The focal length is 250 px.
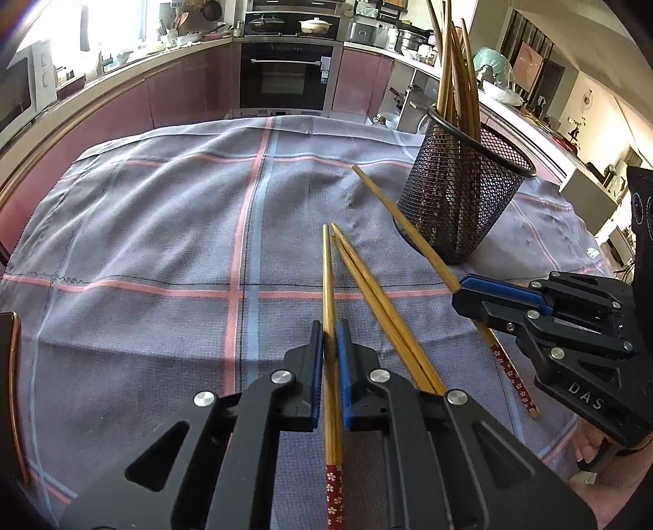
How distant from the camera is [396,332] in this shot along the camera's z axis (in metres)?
0.134

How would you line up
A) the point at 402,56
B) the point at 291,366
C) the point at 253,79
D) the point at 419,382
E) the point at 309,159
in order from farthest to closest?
1. the point at 253,79
2. the point at 402,56
3. the point at 309,159
4. the point at 419,382
5. the point at 291,366

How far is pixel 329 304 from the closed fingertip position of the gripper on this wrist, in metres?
0.014

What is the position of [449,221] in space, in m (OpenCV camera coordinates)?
(0.083, -0.029, 0.156)

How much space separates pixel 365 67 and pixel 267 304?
7.459 feet

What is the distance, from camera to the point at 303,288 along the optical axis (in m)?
0.148

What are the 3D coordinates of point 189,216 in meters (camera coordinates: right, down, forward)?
(-0.104, -0.035, 0.165)

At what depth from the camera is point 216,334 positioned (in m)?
0.120

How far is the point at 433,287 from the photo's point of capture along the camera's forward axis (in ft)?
0.540

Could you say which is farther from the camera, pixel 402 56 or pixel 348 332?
pixel 402 56

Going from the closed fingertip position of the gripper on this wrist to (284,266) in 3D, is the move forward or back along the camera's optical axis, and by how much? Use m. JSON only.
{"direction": "forward", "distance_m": 0.023}

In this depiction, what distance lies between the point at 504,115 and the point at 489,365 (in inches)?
35.12

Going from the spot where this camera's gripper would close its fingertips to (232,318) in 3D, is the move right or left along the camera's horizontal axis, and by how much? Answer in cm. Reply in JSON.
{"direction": "left", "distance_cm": 5.2}

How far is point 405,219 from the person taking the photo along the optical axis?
0.558ft

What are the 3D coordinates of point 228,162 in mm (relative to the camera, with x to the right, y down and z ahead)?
(-95, -96, 212)

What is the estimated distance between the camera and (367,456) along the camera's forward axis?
9.6cm

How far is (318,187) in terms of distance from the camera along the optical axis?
20.7 cm

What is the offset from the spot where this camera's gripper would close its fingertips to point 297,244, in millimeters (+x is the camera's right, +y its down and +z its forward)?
(-20, -48, 36)

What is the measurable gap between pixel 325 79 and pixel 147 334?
227.7 centimetres

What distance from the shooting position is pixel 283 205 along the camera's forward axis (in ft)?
0.611

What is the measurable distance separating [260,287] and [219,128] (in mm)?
223

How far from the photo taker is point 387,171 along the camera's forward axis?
23.5 cm

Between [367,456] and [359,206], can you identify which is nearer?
[367,456]

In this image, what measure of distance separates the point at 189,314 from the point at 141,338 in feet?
0.112

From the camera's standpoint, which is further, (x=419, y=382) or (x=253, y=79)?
(x=253, y=79)

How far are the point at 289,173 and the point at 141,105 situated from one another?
0.809m

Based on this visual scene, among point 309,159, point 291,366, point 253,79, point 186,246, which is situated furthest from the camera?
point 253,79
